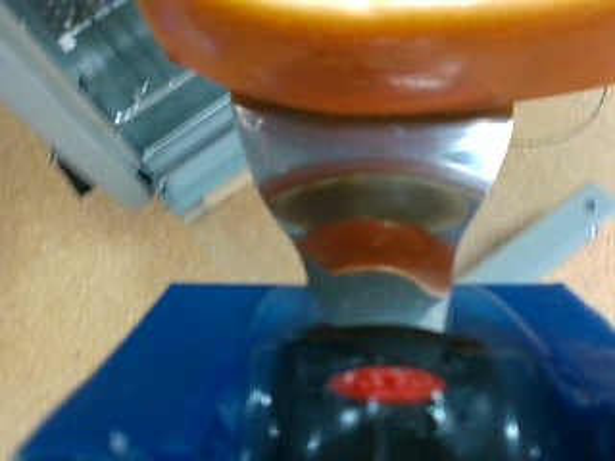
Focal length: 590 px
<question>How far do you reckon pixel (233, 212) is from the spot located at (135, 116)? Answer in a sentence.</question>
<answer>The Euclidean distance from pixel (233, 212) to the spot located at (135, 116) measures 5.1 in.</answer>
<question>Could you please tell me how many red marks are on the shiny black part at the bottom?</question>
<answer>Just one.</answer>
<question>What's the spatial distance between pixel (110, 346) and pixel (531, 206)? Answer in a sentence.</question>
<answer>The distance of pixel (110, 346) from pixel (531, 206) is about 11.7 in.</answer>
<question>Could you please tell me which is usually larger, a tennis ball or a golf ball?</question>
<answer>A tennis ball.</answer>
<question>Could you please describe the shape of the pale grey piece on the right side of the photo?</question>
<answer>It is a long, straight, narrow bar.</answer>
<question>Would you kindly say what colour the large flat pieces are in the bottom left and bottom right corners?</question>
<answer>They are dark blue.</answer>
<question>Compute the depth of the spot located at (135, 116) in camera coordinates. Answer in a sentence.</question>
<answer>In camera coordinates, the spot located at (135, 116) has a depth of 11.7 in.</answer>
